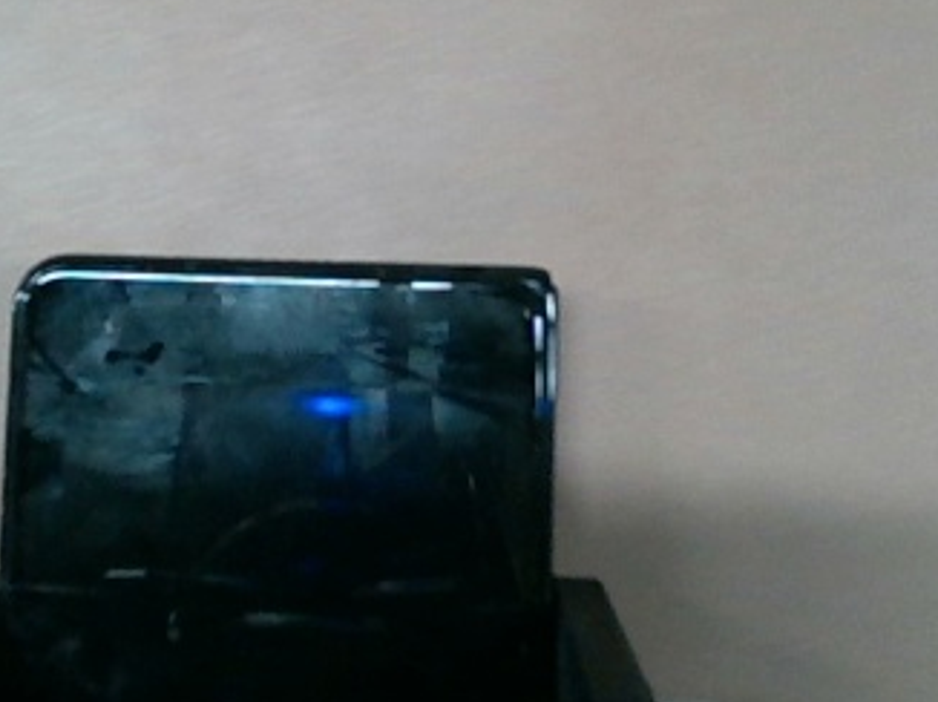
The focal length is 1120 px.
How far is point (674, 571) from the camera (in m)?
0.16
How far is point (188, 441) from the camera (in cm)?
14.2
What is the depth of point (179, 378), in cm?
14.3
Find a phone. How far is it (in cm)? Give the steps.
Location: (277, 585)
Endpoints: (0, 576), (550, 586)
Apparent size = √((550 − 0)² + (586 − 576)²) = 550 px
True size ≈ 7.0 cm
Distance from the camera = focal length × true size ÷ apparent size = 1120 × 7.0 ÷ 550 = 14.3 cm
